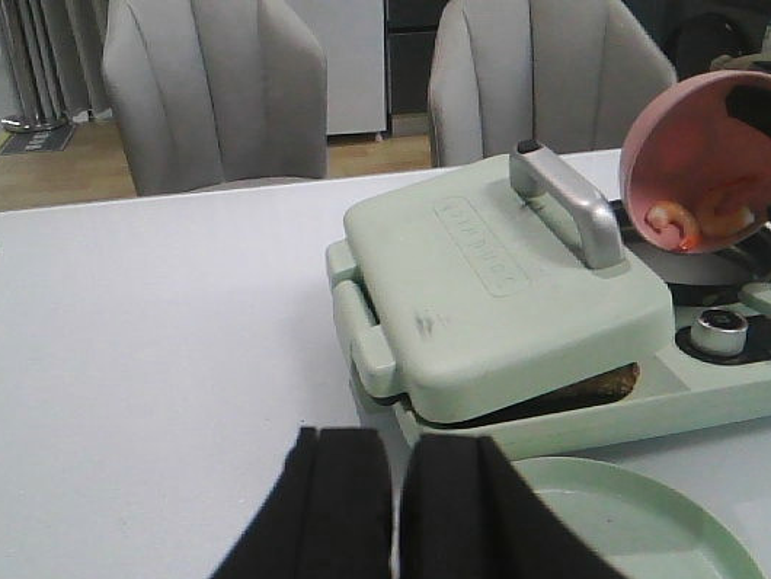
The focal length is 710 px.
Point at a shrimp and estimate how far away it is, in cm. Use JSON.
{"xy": [669, 218], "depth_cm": 51.7}
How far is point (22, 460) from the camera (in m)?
0.485
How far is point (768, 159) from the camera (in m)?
0.489
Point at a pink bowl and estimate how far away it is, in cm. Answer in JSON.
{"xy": [688, 152], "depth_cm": 50.4}
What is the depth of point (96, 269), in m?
0.721
